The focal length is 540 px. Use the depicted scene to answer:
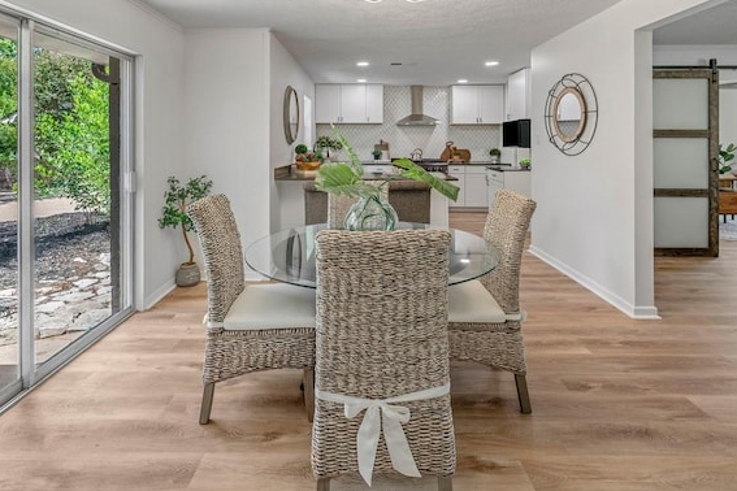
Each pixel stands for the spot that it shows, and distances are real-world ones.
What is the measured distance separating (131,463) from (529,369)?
204cm

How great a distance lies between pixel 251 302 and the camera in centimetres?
253

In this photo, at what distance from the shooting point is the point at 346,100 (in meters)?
9.67

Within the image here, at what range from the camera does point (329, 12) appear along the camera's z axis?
4.24 m

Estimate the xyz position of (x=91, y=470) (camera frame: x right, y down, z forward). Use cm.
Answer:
(-104, 85, 201)

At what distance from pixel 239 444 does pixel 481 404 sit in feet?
3.74

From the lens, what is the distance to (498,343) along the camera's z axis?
8.00 ft

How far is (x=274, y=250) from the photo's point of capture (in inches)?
106

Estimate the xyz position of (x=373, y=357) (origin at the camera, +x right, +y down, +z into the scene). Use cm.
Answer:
(1, 33, 161)

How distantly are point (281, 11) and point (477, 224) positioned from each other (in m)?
5.17

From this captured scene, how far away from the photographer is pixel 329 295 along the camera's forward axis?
1554mm

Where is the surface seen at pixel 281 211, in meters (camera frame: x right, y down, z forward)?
(-0.89, -0.35, 5.49)

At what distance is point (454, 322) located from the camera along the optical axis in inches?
94.9

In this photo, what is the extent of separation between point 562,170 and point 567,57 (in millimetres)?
1064

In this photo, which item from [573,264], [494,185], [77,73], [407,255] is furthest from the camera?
[494,185]

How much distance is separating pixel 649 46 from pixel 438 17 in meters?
1.60

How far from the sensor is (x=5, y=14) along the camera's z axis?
251 centimetres

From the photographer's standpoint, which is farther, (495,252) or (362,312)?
(495,252)

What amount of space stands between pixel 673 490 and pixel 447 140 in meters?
8.88

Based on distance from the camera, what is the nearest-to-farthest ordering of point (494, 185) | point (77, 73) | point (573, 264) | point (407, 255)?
point (407, 255) → point (77, 73) → point (573, 264) → point (494, 185)

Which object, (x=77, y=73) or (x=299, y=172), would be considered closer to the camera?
(x=77, y=73)

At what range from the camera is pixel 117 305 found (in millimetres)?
3915

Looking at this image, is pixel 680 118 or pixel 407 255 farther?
pixel 680 118
